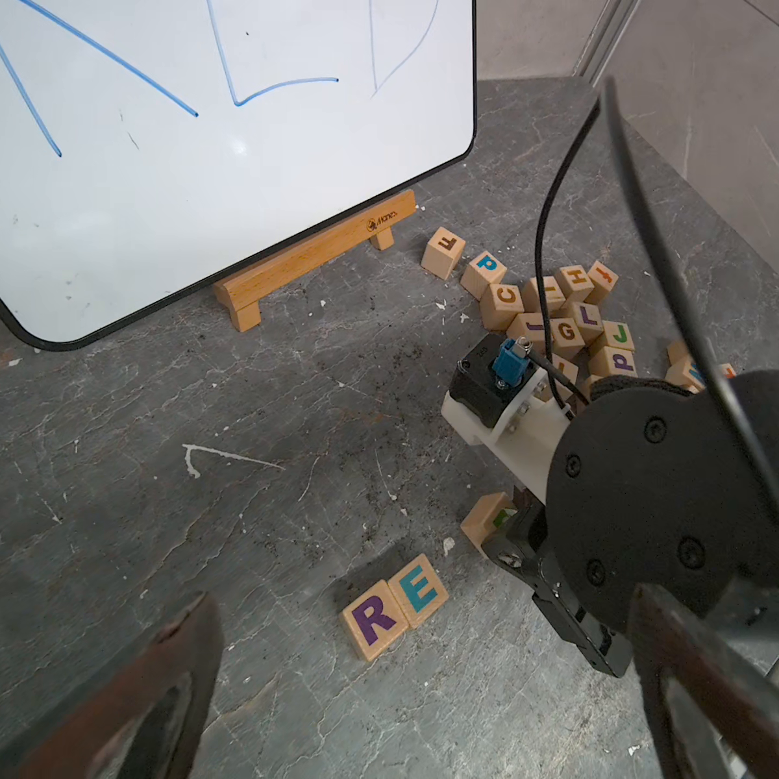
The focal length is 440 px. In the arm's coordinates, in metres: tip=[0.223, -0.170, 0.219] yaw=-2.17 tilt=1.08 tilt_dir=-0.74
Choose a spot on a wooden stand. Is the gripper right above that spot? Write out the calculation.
Wooden stand: at (302, 258)
Going straight down, the gripper lands at: (339, 664)
Gap right in the image ≈ -0.059 m
Gap up in the image ≈ 0.246 m
Image right, in the arm's axes = (cos(yaw), sin(yaw)) = (cos(-2.17), sin(-2.17)) = (-0.564, -0.826)
Image up, in the arm's axes = (-sin(yaw), cos(yaw)) = (0.826, -0.564)
Move = gap right × image right + gap up × image up = -0.059 × (-0.564, -0.826) + 0.246 × (0.826, -0.564) = (0.236, -0.090) m
Goal = tip + move = (0.223, -0.170) + (0.236, -0.090) = (0.459, -0.260) m
Distance to move = √(0.236² + (-0.090)²) = 0.253 m
Lined up (within 0.02 m)? 0.253 ≥ 0.02, so no
